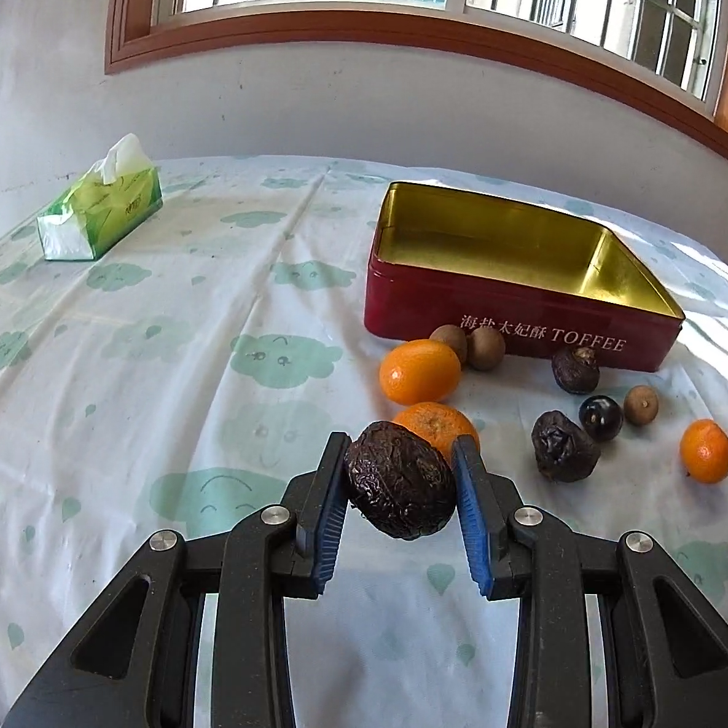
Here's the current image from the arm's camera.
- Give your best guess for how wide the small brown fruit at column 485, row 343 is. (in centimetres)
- Approximately 2.3cm.
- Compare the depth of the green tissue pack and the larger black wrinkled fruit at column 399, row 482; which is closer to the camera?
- I'd say the larger black wrinkled fruit.
